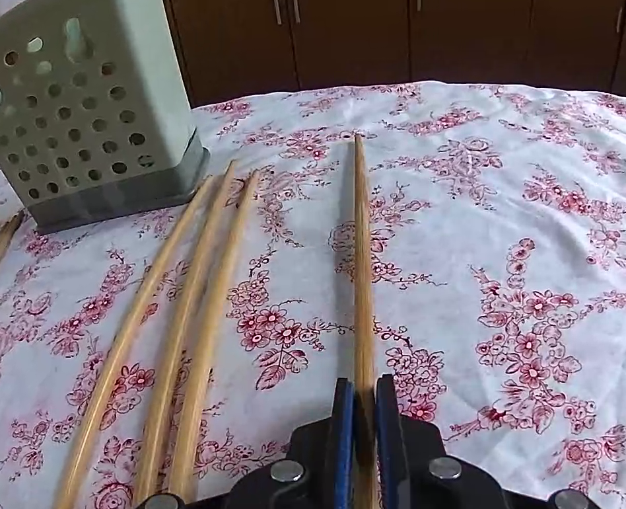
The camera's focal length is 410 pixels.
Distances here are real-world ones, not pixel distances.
From the spot at pixel column 246, row 87, how far is the spot at pixel column 69, row 483? A rough figure will do. Tell me briefly.
Answer:
Roughly 138 centimetres in a straight line.
How far away does the spot at pixel column 470, row 482 sit from the point where this was shot? A rough figure will do. Tell me briefly.
Answer:
Around 7 centimetres.
Say the depth of the spot at pixel column 407, row 471. A rough figure will do. Answer in a sentence.
Answer:
I'd estimate 7 centimetres.
Does the spot at pixel column 69, row 483 or the spot at pixel column 113, row 23 sit farther from the camera? Answer in a sentence.
Answer:
My answer is the spot at pixel column 113, row 23.
Judging from the image, how far is the spot at pixel column 113, row 23 from the spot at pixel column 408, row 461? A rough figure will do. Tell me briefly.
Answer:
About 20 centimetres apart.
What's the depth of the spot at pixel column 408, row 461 in this frame? A rough figure will do. Tell me briefly.
Answer:
8 centimetres or so.
